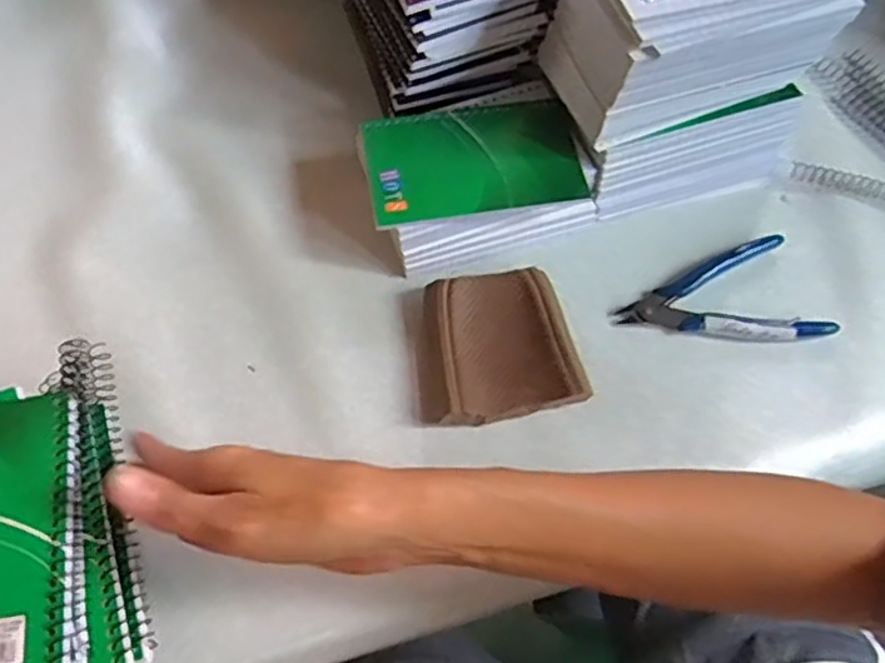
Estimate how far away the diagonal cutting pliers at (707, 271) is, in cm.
45.2
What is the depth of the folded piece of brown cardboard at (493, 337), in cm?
43.9
